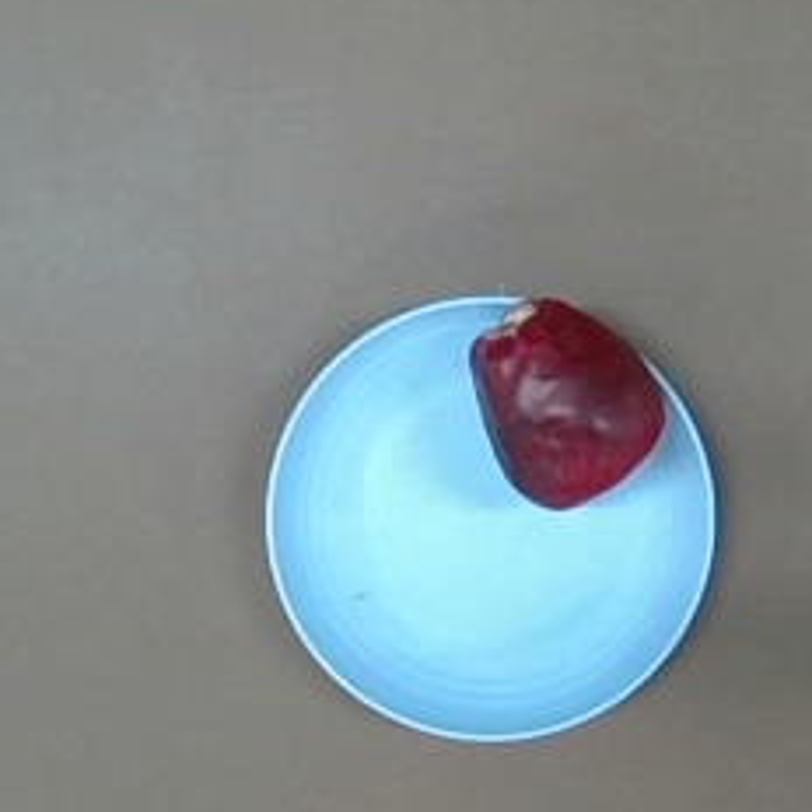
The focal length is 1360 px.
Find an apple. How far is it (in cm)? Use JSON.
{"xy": [568, 390], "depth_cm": 53.4}
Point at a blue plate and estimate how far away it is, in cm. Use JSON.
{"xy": [474, 614], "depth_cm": 62.6}
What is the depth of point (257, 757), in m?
0.637
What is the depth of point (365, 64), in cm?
60.9
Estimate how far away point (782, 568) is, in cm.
63.0
